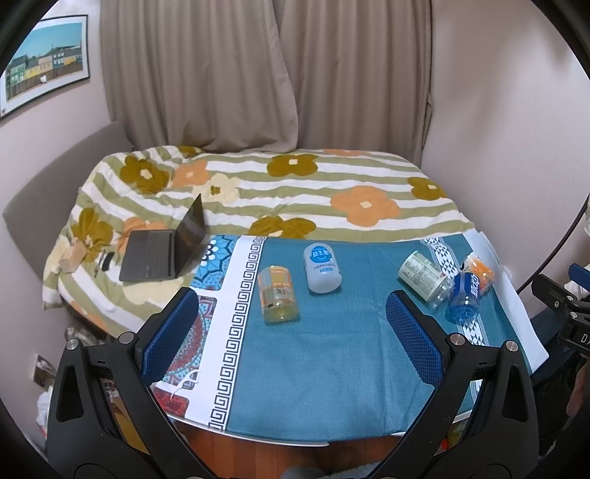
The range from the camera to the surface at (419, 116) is 1.29m.
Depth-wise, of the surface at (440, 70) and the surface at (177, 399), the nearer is the surface at (177, 399).
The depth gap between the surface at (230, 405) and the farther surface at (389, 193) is 0.77m.
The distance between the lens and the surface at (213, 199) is 1.01m.
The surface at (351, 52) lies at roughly 1.04m from the camera.
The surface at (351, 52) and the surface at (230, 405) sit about 1.61m from each other.
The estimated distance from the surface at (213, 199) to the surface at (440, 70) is 1.62m.
